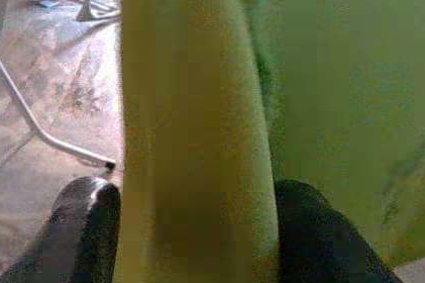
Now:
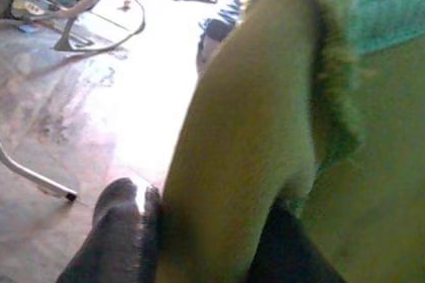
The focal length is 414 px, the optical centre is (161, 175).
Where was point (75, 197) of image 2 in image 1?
[114, 166]
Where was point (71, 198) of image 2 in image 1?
[110, 167]
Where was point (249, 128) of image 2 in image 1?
moved
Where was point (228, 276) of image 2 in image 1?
moved
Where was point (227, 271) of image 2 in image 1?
moved
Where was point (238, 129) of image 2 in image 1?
moved
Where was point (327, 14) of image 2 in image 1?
moved
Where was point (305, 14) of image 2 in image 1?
moved
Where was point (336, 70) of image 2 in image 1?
moved
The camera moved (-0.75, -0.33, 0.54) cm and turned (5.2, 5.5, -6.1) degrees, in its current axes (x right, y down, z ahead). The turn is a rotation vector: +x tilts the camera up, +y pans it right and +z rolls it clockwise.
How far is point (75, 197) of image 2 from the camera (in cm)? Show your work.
In image 1: (114, 166)
Lens distortion: small
With the camera's turn undone = (114, 166) rotated by (-5.2, -5.5, 6.1) degrees = (72, 197)
Shift in x = 72 - 75 = -3 px, too small to triangulate
Depth: about 115.6 cm
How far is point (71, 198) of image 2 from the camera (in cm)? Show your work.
In image 1: (110, 167)
Lens distortion: small
With the camera's turn undone = (110, 167) rotated by (-5.2, -5.5, 6.1) degrees = (68, 197)
Shift in x = 68 - 71 = -3 px, too small to triangulate
Depth: about 115.1 cm
